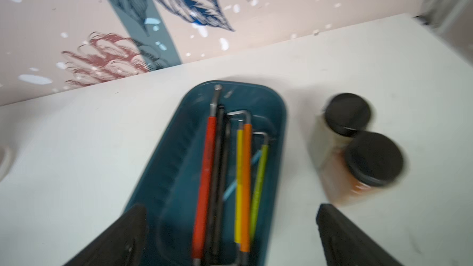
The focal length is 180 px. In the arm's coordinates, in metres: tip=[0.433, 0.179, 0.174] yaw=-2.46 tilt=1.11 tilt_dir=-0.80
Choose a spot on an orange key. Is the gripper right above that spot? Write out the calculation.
Orange key: pixel (246, 187)
Where the gripper would land: (252, 237)
Offset right in the image ~ -0.002 m
Offset up in the image ~ 0.052 m
Image right, in the arm's axes = (cos(yaw), sin(yaw)) = (cos(-2.46), sin(-2.46)) = (-0.777, -0.630)
Image up, in the arm's axes = (-sin(yaw), cos(yaw)) = (0.630, -0.777)
Move = offset right * image right + offset up * image up = -0.002 * (-0.777, -0.630) + 0.052 * (0.630, -0.777) = (0.034, -0.039) m
Target = tip + move = (0.433, 0.179) + (0.034, -0.039) = (0.467, 0.140) m
Length of the move = sqrt(0.034**2 + (-0.039)**2) = 0.052 m
Lined up (within 0.02 m)? 0.052 >= 0.02, so no
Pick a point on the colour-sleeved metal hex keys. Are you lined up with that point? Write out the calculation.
Colour-sleeved metal hex keys: pixel (205, 173)
Where the gripper would land: (252, 237)
Offset right in the image ~ -0.057 m
Offset up in the image ~ 0.067 m
Image right, in the arm's axes = (cos(yaw), sin(yaw)) = (cos(-2.46), sin(-2.46)) = (-0.777, -0.630)
Image up, in the arm's axes = (-sin(yaw), cos(yaw)) = (0.630, -0.777)
Move = offset right * image right + offset up * image up = -0.057 * (-0.777, -0.630) + 0.067 * (0.630, -0.777) = (0.086, -0.016) m
Target = tip + move = (0.433, 0.179) + (0.086, -0.016) = (0.519, 0.163) m
Length of the move = sqrt(0.086**2 + (-0.016)**2) = 0.087 m
Lined up (within 0.02 m)? 0.087 >= 0.02, so no
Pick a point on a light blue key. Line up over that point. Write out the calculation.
Light blue key: pixel (230, 191)
Where the gripper would land: (252, 237)
Offset right in the image ~ -0.027 m
Offset up in the image ~ 0.051 m
Image right, in the arm's axes = (cos(yaw), sin(yaw)) = (cos(-2.46), sin(-2.46)) = (-0.777, -0.630)
Image up, in the arm's axes = (-sin(yaw), cos(yaw)) = (0.630, -0.777)
Move = offset right * image right + offset up * image up = -0.027 * (-0.777, -0.630) + 0.051 * (0.630, -0.777) = (0.053, -0.023) m
Target = tip + move = (0.433, 0.179) + (0.053, -0.023) = (0.486, 0.156) m
Length of the move = sqrt(0.053**2 + (-0.023)**2) = 0.058 m
Lined up before the move (within 0.02 m)? 0.058 >= 0.02, so no
